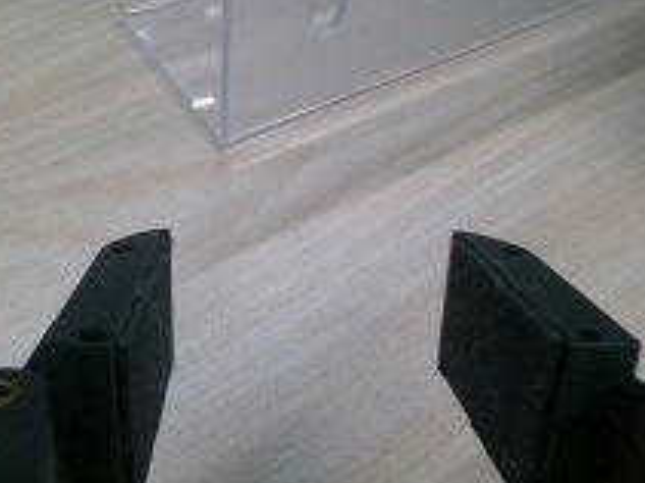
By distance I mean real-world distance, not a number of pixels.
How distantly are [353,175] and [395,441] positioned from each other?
2.92 inches

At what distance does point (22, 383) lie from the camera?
68 mm

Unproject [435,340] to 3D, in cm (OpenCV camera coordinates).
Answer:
(2.5, 2.3, 15.3)

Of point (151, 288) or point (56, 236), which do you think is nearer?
point (151, 288)

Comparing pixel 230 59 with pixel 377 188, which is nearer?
pixel 230 59

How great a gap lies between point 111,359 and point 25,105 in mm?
133

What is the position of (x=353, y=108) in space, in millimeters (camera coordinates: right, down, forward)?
(8, -38, 196)

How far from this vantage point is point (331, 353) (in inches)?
5.79

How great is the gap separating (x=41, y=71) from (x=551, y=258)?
15.0 centimetres

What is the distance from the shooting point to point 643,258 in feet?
0.581

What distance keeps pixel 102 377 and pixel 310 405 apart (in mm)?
72

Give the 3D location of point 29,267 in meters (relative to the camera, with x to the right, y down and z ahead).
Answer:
(-0.068, 0.006, 0.149)

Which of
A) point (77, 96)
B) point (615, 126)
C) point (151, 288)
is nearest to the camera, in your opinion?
point (151, 288)

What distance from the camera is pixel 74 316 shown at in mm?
78

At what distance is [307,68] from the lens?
175mm

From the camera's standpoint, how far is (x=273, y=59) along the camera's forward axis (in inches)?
6.48

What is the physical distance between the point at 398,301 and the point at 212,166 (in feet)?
0.199

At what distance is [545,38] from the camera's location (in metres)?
0.230

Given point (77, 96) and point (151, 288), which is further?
point (77, 96)

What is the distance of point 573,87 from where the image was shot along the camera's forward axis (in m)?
0.216

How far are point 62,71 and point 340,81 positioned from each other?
81 millimetres

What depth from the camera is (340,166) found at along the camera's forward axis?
0.182 meters

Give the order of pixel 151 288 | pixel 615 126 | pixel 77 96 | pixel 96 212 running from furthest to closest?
pixel 615 126, pixel 77 96, pixel 96 212, pixel 151 288
